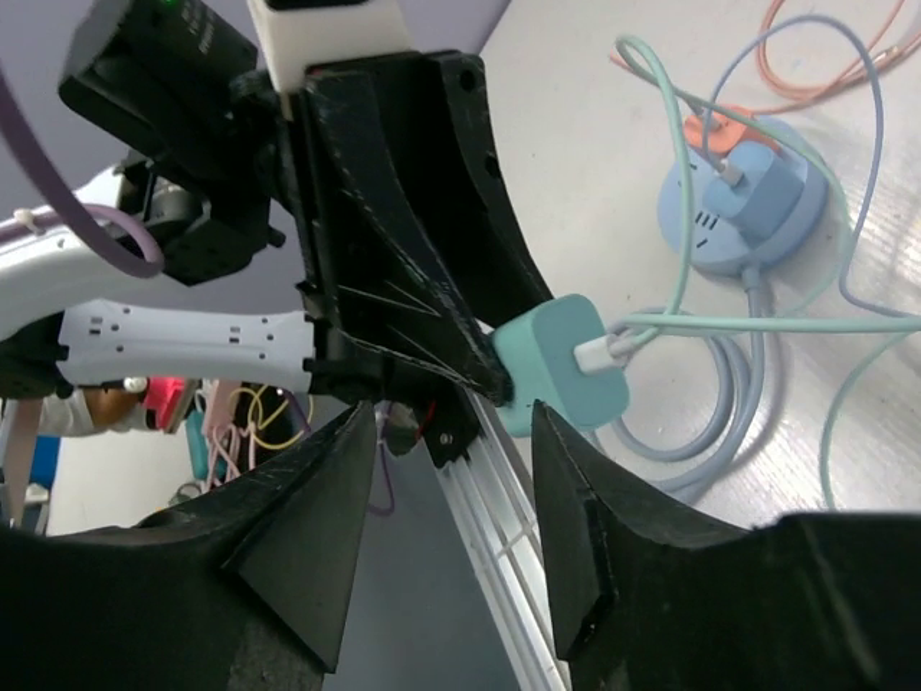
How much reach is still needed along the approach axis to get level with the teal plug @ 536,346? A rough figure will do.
About 3 centimeters
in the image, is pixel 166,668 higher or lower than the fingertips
Lower
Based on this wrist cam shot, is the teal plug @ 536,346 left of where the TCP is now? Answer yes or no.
No
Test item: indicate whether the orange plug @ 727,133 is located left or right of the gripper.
Right
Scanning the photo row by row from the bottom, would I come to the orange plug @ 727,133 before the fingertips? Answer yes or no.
No
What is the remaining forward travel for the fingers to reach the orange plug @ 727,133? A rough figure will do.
About 22 centimeters
